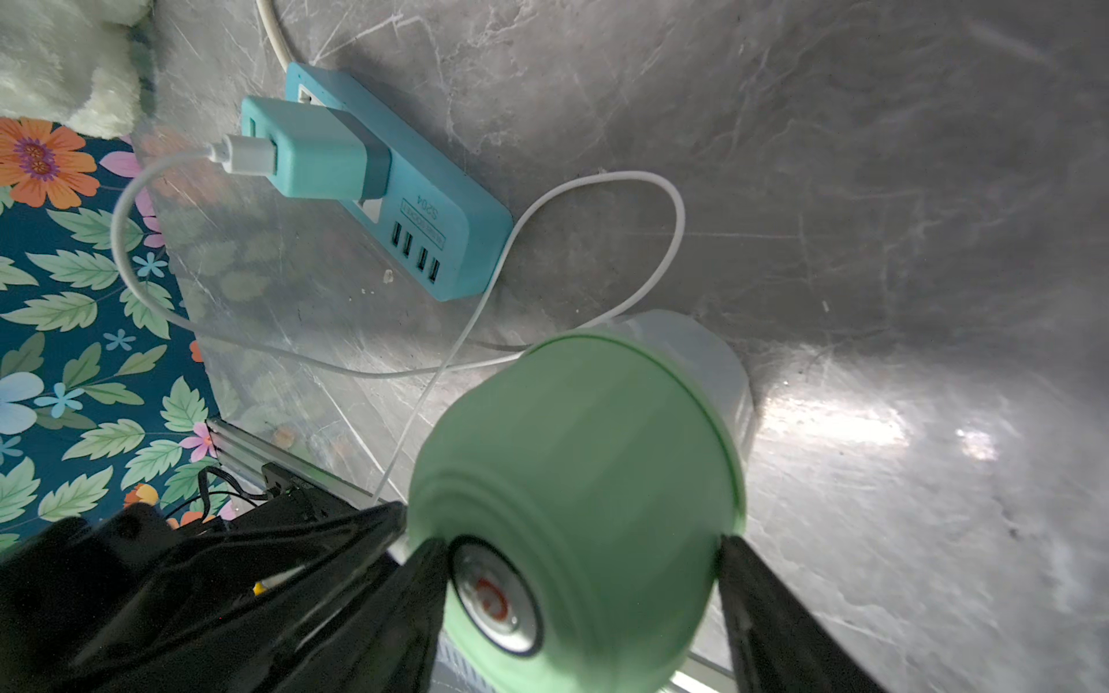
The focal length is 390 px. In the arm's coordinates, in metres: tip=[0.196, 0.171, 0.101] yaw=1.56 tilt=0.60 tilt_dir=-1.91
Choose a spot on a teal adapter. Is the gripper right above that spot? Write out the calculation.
Teal adapter: at (318, 156)
Where the gripper would land: (574, 559)
Gap right in the image ≈ -0.150 m
Gap up in the image ≈ 0.098 m
Image right, in the arm's axes = (cos(yaw), sin(yaw)) = (cos(1.56), sin(1.56)) = (0.011, 1.000)
Image up, in the arm's axes = (-sin(yaw), cos(yaw)) = (-1.000, 0.011)
Move = gap right × image right + gap up × image up = -0.150 × (0.011, 1.000) + 0.098 × (-1.000, 0.011) = (-0.100, -0.149) m
Goal = tip + move = (0.196, 0.171) + (-0.100, -0.149) = (0.096, 0.022) m
Length of the move = √((-0.100)² + (-0.149)²) = 0.179 m
Lined up (within 0.02 m)? 0.179 ≥ 0.02, so no
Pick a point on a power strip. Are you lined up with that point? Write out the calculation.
Power strip: at (445, 227)
Where the gripper would land: (574, 559)
Gap right in the image ≈ -0.113 m
Gap up in the image ≈ 0.071 m
Image right, in the arm's axes = (cos(yaw), sin(yaw)) = (cos(1.56), sin(1.56)) = (0.011, 1.000)
Image up, in the arm's axes = (-sin(yaw), cos(yaw)) = (-1.000, 0.011)
Move = gap right × image right + gap up × image up = -0.113 × (0.011, 1.000) + 0.071 × (-1.000, 0.011) = (-0.072, -0.112) m
Goal = tip + move = (0.196, 0.171) + (-0.072, -0.112) = (0.124, 0.059) m
Length of the move = √((-0.072)² + (-0.112)²) = 0.133 m
Lined up (within 0.02 m)? 0.133 ≥ 0.02, so no
